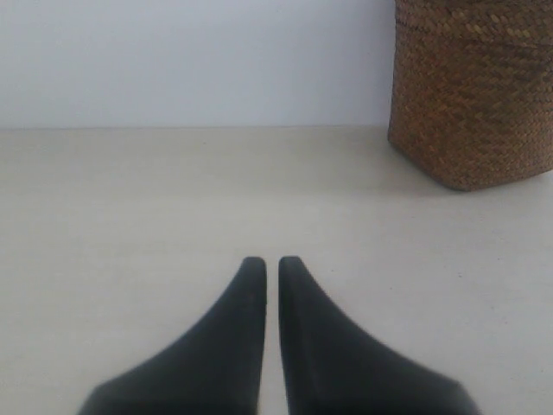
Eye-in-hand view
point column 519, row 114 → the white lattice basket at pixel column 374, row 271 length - No white lattice basket visible.
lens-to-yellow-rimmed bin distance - Yellow-rimmed bin not visible.
